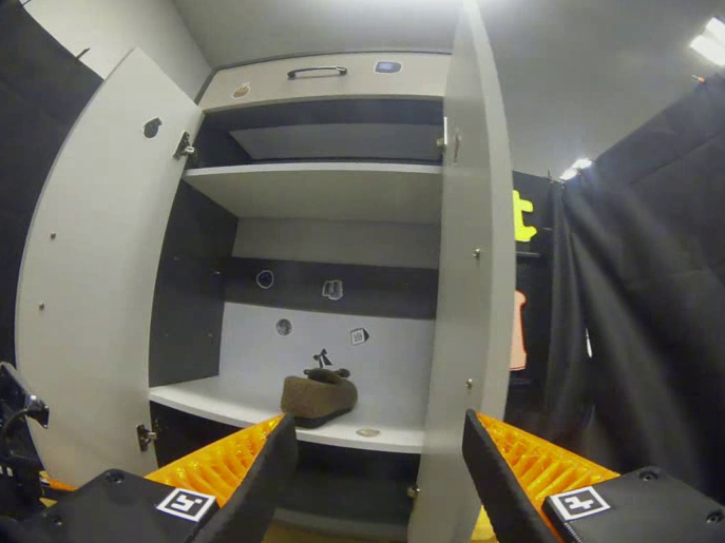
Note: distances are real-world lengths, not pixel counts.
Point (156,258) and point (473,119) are 53.2 cm apart.
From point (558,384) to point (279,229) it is 105.3 cm.
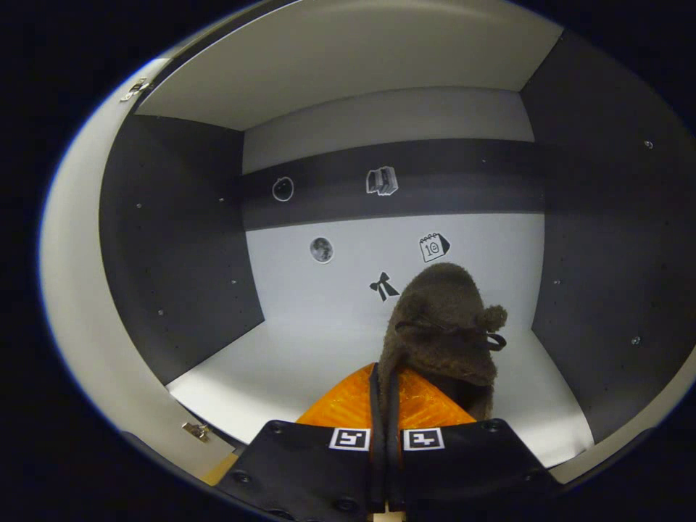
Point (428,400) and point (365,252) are 26.9 cm apart.
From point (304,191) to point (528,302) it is 40.2 cm.
